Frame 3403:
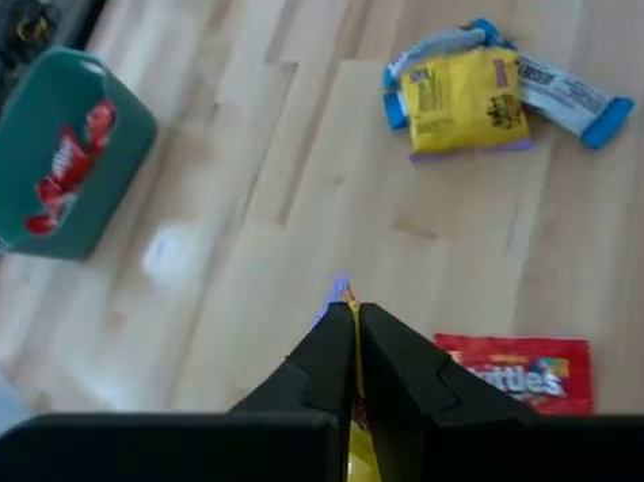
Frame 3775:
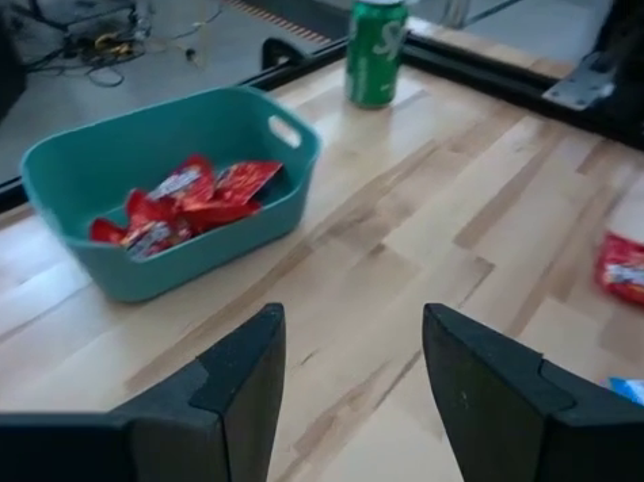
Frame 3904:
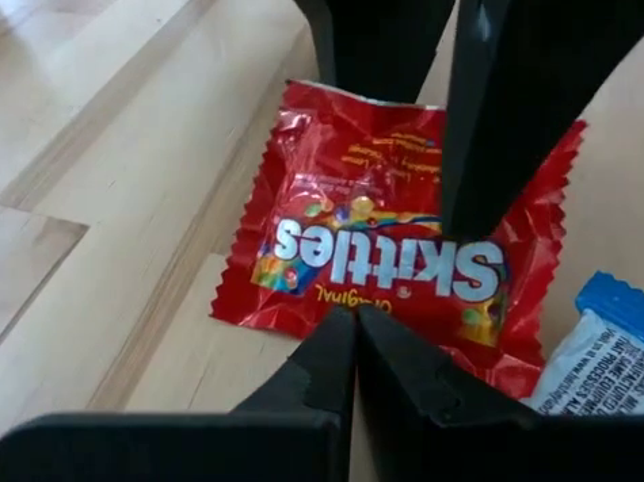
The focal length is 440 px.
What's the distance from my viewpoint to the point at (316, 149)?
118 mm
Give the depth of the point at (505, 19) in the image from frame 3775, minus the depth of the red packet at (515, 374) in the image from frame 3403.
2909 mm
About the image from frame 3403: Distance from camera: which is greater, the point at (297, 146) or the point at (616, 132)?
The point at (297, 146)
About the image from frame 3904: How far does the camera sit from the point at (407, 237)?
107 mm
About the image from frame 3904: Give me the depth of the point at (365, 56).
129 mm
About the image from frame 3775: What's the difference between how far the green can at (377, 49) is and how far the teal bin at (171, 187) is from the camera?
110 mm
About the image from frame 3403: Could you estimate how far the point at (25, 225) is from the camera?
444 mm
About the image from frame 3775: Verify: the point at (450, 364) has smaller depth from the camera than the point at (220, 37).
Yes
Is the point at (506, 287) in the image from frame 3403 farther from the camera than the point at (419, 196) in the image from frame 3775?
No
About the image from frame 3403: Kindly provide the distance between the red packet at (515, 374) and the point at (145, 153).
396 mm
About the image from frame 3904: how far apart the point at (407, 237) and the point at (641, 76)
127 mm
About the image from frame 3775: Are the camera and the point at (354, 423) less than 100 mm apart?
No
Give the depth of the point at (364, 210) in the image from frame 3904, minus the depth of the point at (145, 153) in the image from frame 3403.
-343 mm
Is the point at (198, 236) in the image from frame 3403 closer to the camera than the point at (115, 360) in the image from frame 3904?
No
